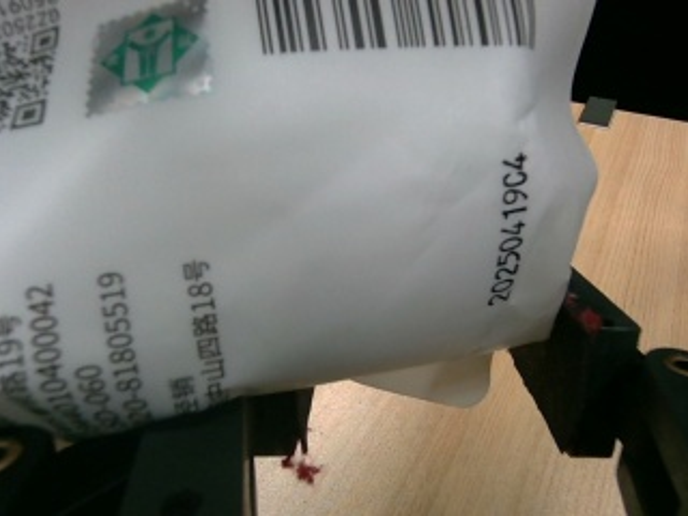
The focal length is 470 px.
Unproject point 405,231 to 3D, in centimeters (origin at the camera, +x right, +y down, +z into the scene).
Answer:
(0.8, -0.3, 5.8)

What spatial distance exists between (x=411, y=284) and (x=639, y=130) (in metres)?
0.339

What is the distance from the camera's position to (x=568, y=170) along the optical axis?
0.063 m

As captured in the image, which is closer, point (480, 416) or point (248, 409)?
point (248, 409)

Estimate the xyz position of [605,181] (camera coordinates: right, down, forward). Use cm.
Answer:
(15.8, -4.6, 27.3)

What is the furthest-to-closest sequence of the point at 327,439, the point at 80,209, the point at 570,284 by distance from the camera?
the point at 327,439, the point at 570,284, the point at 80,209

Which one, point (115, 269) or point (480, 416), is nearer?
point (115, 269)

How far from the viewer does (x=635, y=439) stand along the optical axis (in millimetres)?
66

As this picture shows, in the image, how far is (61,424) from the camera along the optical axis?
0.060 metres

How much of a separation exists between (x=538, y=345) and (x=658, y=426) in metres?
0.024

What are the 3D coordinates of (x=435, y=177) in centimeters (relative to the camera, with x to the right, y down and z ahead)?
(1.1, -1.0, 5.6)

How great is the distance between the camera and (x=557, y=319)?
0.244 feet

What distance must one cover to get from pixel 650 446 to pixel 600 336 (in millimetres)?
16

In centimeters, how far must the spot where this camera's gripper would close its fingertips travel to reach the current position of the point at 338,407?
7.9

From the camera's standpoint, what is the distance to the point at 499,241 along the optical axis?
0.201 feet

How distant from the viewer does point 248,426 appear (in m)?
0.061

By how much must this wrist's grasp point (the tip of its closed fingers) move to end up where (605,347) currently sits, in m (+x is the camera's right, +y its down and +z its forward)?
(0.023, 0.006, -0.046)

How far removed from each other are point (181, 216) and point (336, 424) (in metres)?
0.132

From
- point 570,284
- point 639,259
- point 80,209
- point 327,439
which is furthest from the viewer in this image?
point 639,259

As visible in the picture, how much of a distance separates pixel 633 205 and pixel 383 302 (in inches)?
9.94

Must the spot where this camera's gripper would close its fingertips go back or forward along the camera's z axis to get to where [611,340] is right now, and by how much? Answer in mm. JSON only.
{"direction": "back", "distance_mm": 46}

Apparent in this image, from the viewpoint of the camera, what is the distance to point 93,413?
0.059 meters

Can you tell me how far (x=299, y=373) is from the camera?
0.065 meters

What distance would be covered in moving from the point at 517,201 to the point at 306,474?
0.424 feet

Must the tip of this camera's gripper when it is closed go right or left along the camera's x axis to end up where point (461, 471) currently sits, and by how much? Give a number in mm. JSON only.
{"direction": "right", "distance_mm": 23}

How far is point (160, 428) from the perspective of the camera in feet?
0.191

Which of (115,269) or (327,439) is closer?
(115,269)
